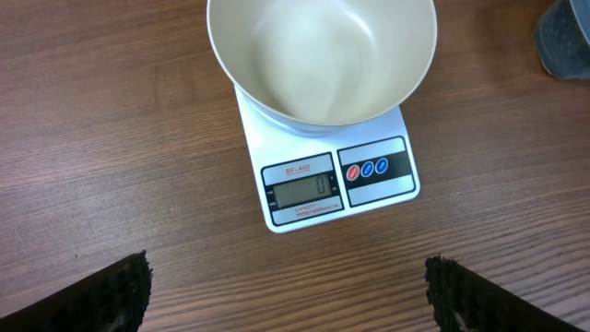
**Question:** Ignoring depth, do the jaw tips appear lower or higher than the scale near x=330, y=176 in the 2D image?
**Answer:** Lower.

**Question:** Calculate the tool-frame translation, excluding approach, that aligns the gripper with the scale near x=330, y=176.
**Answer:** Right 3.3 cm; down 5.9 cm.

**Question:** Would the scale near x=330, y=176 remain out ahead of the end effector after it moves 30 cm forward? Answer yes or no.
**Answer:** No.

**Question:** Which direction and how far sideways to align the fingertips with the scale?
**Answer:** Right 3.3 cm.

